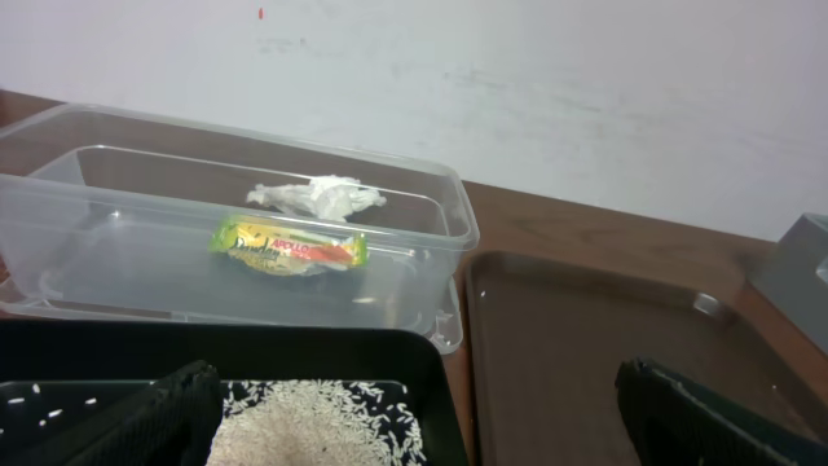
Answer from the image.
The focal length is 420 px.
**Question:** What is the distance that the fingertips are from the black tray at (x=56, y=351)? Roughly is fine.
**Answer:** It measures 25 cm.

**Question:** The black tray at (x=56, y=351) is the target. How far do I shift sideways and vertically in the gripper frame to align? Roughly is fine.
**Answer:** Shift 21 cm left and 9 cm down.

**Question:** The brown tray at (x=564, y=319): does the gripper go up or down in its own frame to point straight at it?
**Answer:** Go down.

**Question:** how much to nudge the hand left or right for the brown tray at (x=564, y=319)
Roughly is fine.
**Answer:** Probably 14 cm right.

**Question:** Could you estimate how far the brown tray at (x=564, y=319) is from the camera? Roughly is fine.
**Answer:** Somewhere near 39 cm.

